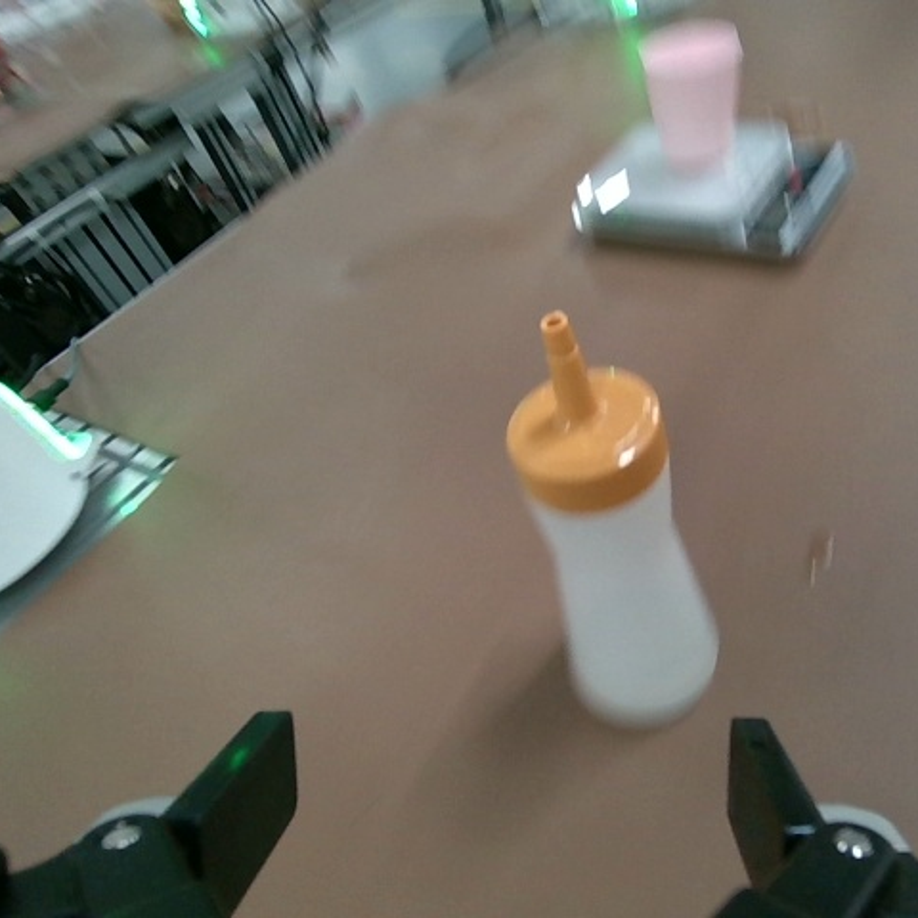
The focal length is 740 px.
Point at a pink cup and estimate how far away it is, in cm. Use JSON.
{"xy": [691, 92], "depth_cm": 55.3}
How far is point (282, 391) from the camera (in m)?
0.581
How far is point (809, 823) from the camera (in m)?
0.112
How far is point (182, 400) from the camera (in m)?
0.602
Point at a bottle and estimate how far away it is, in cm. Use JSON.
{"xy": [611, 526], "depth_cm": 24.6}
